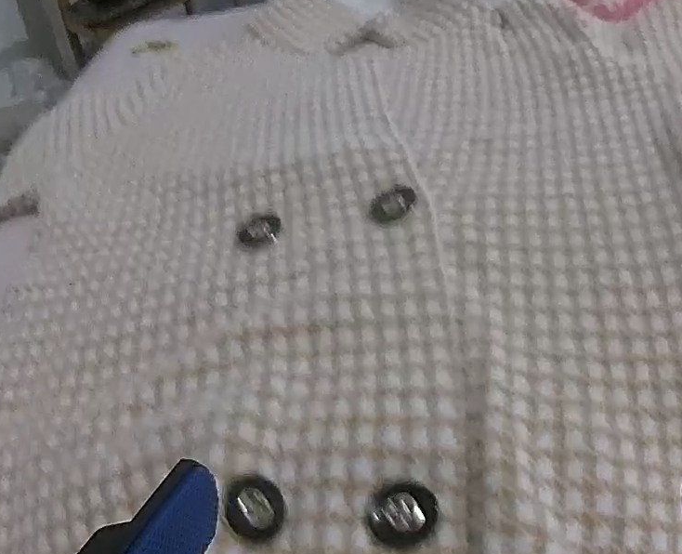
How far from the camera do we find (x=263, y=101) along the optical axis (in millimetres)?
382

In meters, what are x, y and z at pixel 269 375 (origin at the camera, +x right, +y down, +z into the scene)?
(-0.028, 0.038, 0.222)

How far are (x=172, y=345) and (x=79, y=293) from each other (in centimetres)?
7.8

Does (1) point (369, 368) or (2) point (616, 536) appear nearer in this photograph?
(2) point (616, 536)

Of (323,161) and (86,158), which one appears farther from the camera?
(86,158)

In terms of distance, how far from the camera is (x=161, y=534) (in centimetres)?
8.3

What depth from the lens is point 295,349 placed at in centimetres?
22.9

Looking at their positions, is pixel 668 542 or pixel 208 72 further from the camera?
pixel 208 72

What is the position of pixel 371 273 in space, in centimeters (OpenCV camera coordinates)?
(1.3, -0.1, 25.3)

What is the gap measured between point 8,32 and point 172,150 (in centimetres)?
150.4

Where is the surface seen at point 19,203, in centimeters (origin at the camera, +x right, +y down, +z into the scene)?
(-24.1, -5.6, 37.4)

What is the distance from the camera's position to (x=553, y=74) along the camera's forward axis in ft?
1.16

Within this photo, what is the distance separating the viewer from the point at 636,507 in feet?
0.52

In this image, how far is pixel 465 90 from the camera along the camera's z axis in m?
0.37

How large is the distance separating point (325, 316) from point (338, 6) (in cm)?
33.7

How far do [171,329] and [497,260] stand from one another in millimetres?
151

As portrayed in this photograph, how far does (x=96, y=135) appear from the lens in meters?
0.42

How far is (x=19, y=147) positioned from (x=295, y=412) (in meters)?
0.40

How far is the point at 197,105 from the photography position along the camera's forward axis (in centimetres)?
39.7

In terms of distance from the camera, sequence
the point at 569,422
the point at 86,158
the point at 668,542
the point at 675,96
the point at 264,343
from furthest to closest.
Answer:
the point at 86,158
the point at 675,96
the point at 264,343
the point at 569,422
the point at 668,542

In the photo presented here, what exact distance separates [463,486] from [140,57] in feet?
1.73

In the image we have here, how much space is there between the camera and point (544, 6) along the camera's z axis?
0.41 metres

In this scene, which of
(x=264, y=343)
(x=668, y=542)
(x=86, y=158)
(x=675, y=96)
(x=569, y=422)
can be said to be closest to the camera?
(x=668, y=542)
